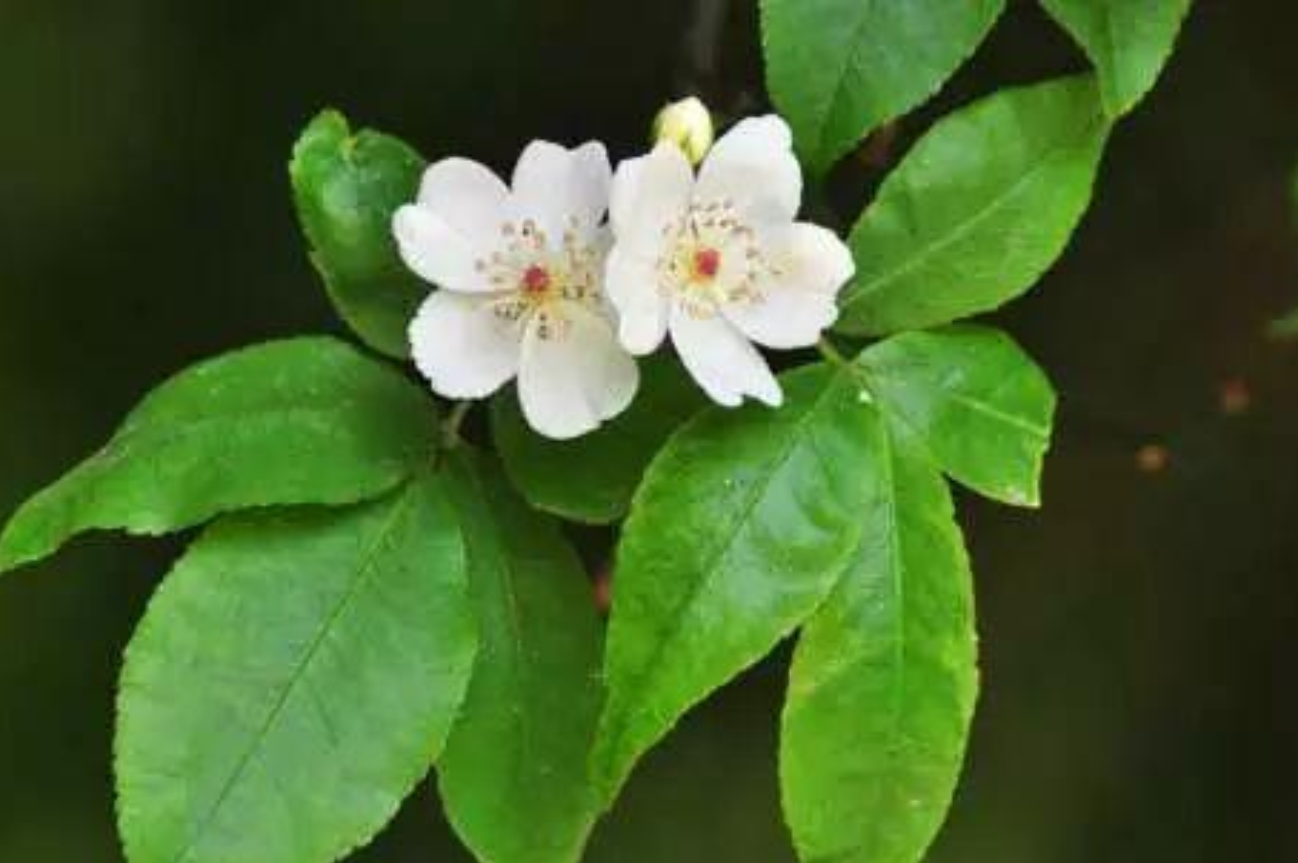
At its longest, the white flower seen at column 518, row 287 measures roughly 0.03 metres.
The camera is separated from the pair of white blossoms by 0.33 metres.
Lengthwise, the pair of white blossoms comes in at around 0.05 metres.
